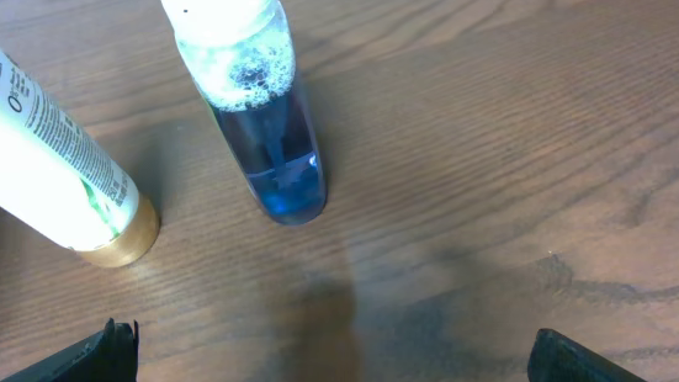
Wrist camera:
Q: Along the gripper's pointing direction, how far is the fingertip plane from the labelled bottle at [19, 152]? I need it in centimeters. Answer in JSON.
A: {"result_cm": 7.7}
Q: Along the gripper's pointing direction, how far is the fingertip plane from the white cap at [216, 19]? I need it in centimeters. Answer in JSON.
A: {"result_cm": 7.1}
Q: the move, not forward, that aims the claw at the labelled bottle at [19, 152]? I need it in centimeters. Answer in JSON. Positive means right and down.
A: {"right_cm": -12.2, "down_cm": -2.9}
Q: How big is the sideways gap from the hand to the white cap at [216, 19], and which way? I need it in centimeters. Answer in JSON. Use signs: + is right.
A: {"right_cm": -3.8}
Q: how far is the white cap at [216, 19] off the gripper line vertically in the hand cam
I need it in centimeters. Answer in JSON. Use signs: + is down.
A: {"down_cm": -7.5}
